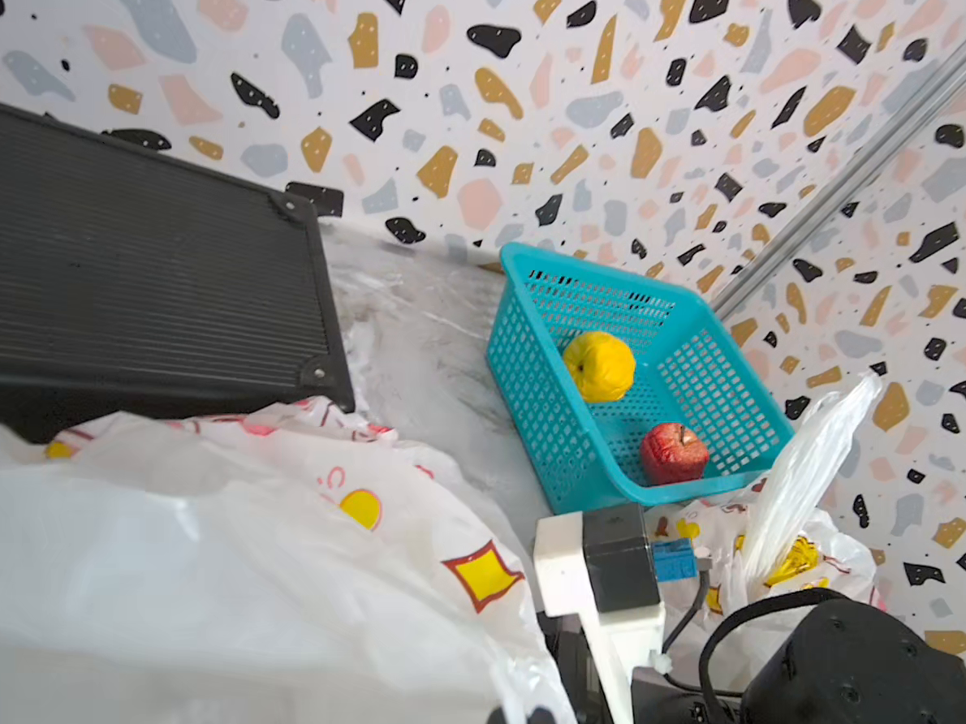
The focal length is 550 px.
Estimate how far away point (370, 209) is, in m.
0.554
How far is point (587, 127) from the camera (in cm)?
57.2
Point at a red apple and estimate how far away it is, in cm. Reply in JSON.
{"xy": [673, 455], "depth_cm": 55.5}
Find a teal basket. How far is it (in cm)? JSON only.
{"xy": [700, 388], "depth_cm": 68.7}
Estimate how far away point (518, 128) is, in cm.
54.5
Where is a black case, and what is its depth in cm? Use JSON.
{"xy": [7, 269], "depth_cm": 27.1}
